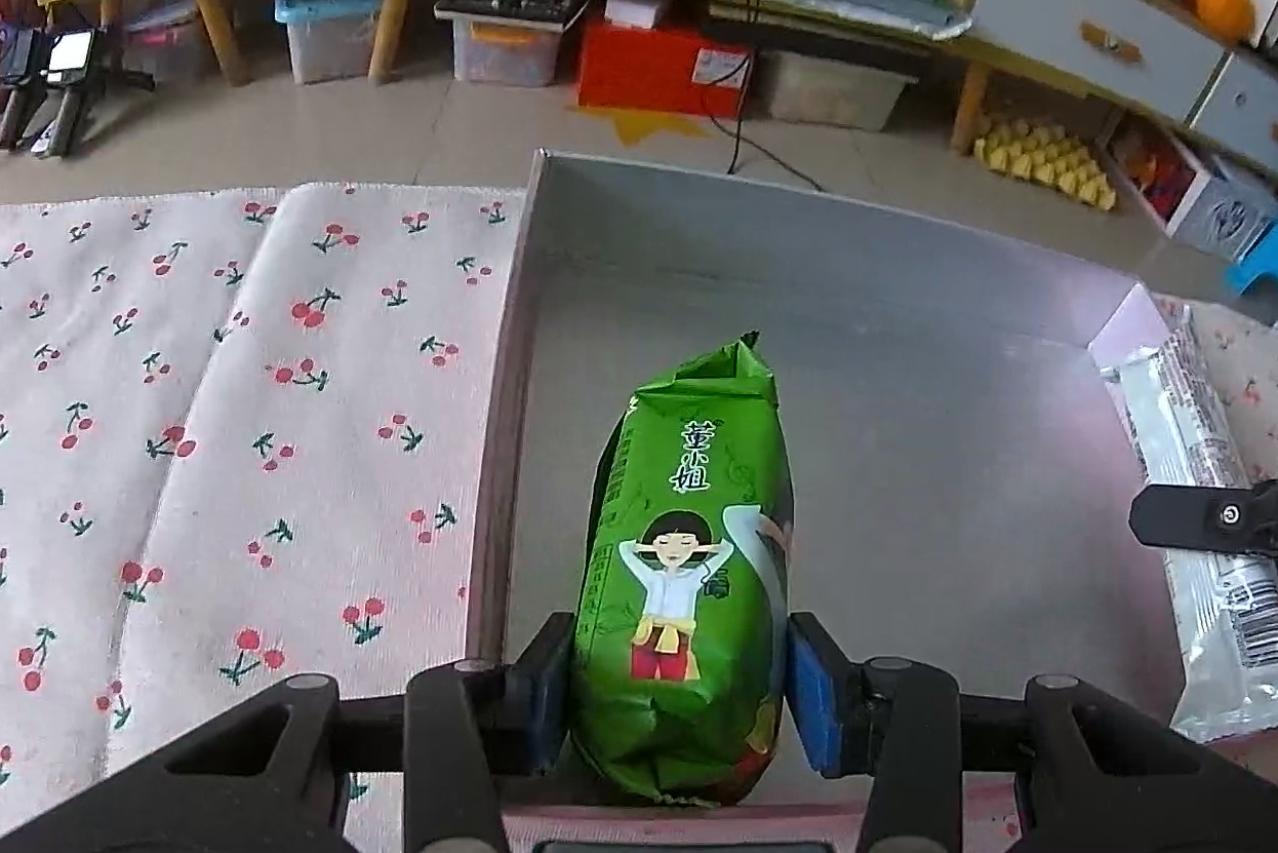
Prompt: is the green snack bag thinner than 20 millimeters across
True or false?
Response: false

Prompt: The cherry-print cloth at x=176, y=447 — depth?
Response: 192 millimeters

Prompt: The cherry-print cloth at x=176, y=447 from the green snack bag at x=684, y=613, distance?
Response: 165 millimeters

